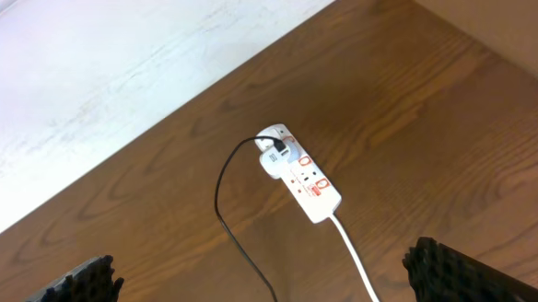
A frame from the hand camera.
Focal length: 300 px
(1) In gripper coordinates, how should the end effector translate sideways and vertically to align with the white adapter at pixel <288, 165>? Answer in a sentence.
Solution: Move 65 mm right and 151 mm down.
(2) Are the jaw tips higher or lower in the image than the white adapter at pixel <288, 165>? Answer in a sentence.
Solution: In the image, the jaw tips appear lower than the white adapter at pixel <288, 165>.
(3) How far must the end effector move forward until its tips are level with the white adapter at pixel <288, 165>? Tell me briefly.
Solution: Around 410 mm to go.
